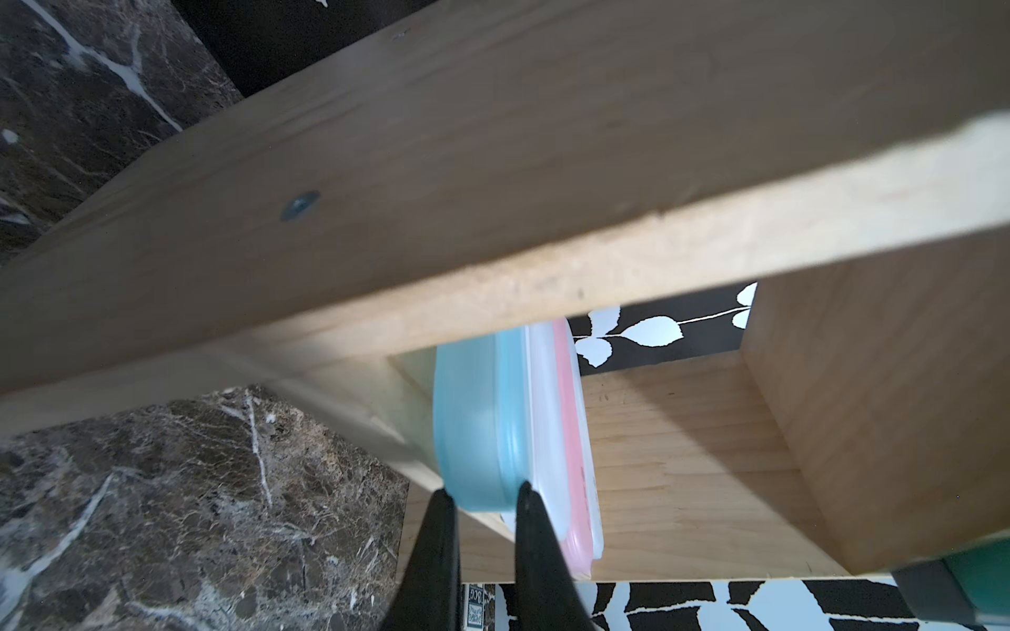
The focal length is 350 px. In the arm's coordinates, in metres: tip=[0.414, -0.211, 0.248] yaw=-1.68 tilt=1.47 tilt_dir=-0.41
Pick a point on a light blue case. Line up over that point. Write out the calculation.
Light blue case: pixel (478, 448)
Spot straight below the gripper: (496, 506)
Gap right in the image ≈ -0.015 m
Gap up in the image ≈ 0.008 m
Image right, in the arm's axes = (cos(yaw), sin(yaw)) = (cos(-1.68), sin(-1.68)) = (-0.109, -0.994)
Image up, in the arm's axes = (-sin(yaw), cos(yaw)) = (0.994, -0.109)
Move = gap right × image right + gap up × image up = -0.015 × (-0.109, -0.994) + 0.008 × (0.994, -0.109) = (0.010, 0.014) m
New position = tip + move = (0.414, -0.211) + (0.010, 0.014) = (0.424, -0.197) m
Distance to move = √(0.010² + 0.014²) = 0.017 m
Lined up to begin with (within 0.02 m)? 0.017 < 0.02, so yes
